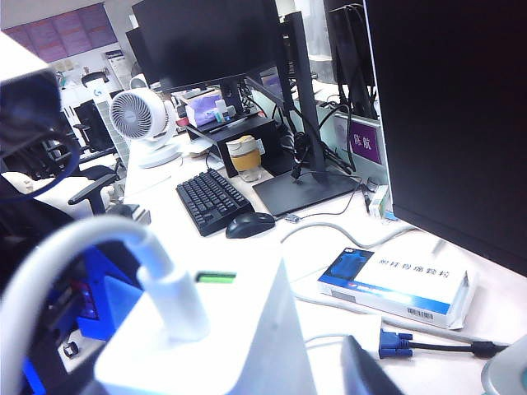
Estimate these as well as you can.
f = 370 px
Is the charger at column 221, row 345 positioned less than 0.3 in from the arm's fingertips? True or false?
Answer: False
